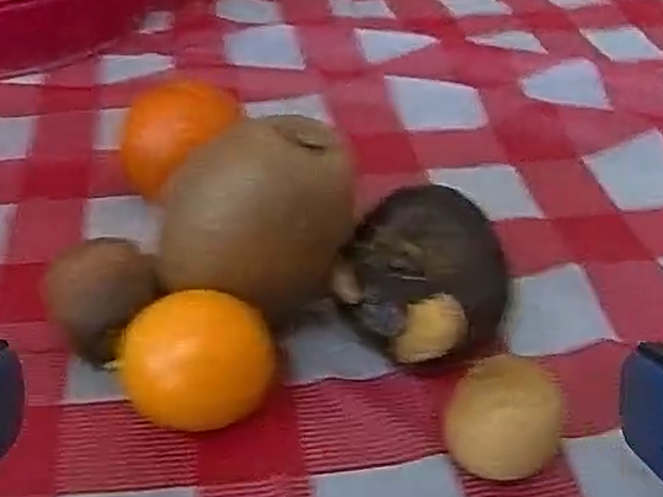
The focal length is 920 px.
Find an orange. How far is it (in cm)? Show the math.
Position in the image: (197, 357)
Endpoints: (118, 360), (276, 360)
Size in pixels = 276 - 118 = 158 px
Actual size ~ 3.4 cm
Depth = focal length * actual size / size in pixels = 920 * 3.4 / 158 = 19.8 cm
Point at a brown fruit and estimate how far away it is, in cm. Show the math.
Position in the image: (258, 213)
Endpoints: (169, 180), (345, 238)
Size in pixels = sqrt((345 - 169)**2 + (238 - 180)**2) = 185 px
Actual size ~ 4.3 cm
Depth = focal length * actual size / size in pixels = 920 * 4.3 / 185 = 21.4 cm
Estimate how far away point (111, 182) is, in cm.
29.7
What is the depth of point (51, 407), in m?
0.203
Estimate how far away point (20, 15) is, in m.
0.370
